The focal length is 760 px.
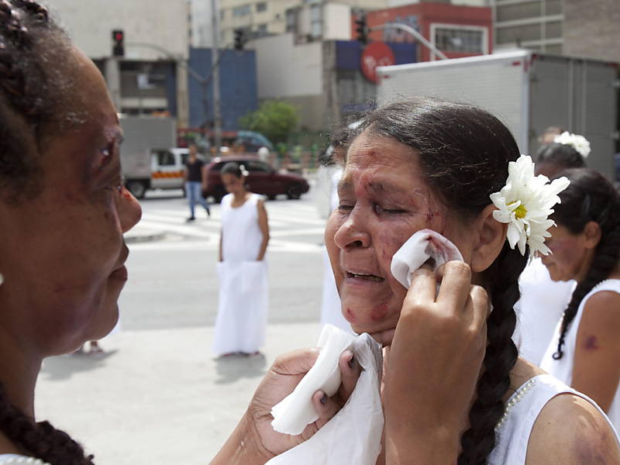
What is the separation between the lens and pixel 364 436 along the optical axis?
1658 millimetres

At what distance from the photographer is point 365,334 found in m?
1.81

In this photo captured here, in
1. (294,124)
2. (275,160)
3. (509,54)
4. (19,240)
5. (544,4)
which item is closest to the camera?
(19,240)

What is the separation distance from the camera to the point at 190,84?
49752 millimetres

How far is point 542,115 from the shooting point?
1201 cm

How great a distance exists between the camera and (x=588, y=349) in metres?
2.76

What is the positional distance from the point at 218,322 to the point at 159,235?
31.8ft

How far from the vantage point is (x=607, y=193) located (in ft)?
10.5

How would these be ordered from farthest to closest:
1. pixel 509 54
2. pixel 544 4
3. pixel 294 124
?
pixel 544 4, pixel 294 124, pixel 509 54

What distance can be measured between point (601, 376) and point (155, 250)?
12534 millimetres

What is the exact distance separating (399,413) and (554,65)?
39.4 feet

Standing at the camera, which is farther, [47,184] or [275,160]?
[275,160]

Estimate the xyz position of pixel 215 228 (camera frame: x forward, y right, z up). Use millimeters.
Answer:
(18286, -2273, 102)

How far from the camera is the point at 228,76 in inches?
2095

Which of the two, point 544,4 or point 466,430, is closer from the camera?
point 466,430

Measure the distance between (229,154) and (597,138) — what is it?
19259 mm

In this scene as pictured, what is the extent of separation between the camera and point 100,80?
122 cm

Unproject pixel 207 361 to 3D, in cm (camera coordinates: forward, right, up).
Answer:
(717, -96, -121)

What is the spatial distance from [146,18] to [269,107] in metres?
9.56

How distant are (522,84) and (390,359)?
1107cm

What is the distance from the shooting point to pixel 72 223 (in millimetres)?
1140

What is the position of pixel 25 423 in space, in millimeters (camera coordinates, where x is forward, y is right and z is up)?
(1112, -416, -279)

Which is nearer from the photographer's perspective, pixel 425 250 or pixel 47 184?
pixel 47 184
